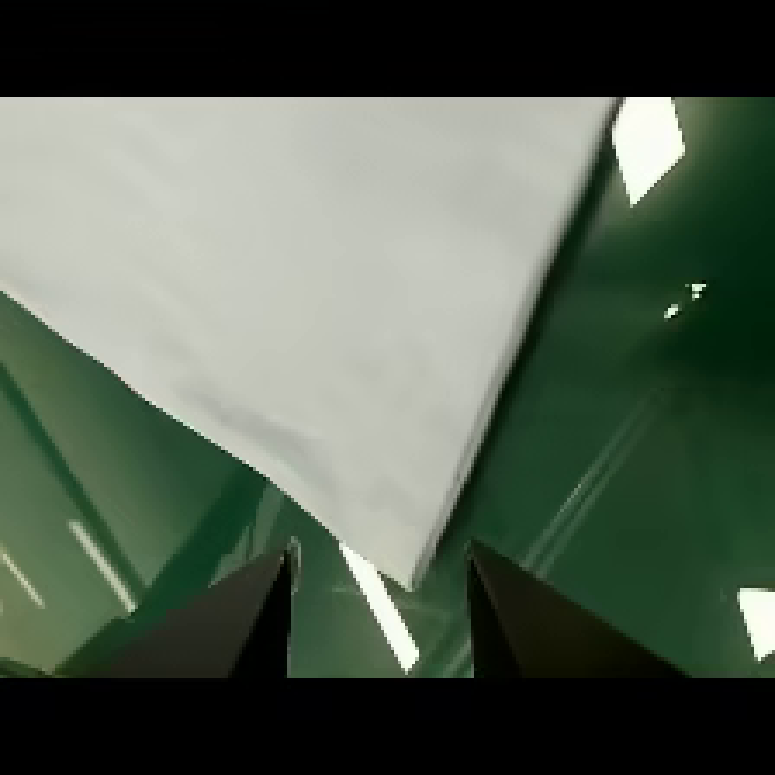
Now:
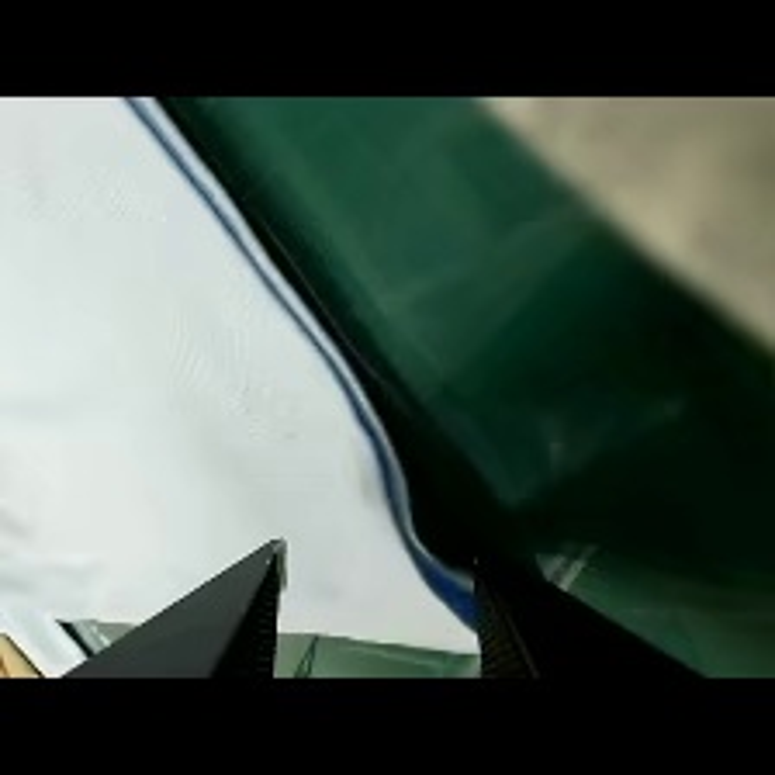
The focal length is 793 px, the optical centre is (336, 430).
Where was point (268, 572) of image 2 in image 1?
on the gripper
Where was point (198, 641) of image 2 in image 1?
on the gripper
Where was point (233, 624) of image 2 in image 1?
on the gripper
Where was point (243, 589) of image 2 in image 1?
on the gripper
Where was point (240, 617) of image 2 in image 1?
on the gripper
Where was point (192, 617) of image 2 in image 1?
on the gripper
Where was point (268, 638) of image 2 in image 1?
on the gripper
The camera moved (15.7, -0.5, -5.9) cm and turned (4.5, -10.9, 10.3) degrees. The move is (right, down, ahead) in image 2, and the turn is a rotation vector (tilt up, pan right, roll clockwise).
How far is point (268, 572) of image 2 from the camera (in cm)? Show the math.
Match in image 1: it moves with the camera, so can't triangulate
Depth ≈ 14.9 cm
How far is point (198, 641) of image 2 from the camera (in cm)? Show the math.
Match in image 1: it moves with the camera, so can't triangulate
Depth ≈ 12.0 cm
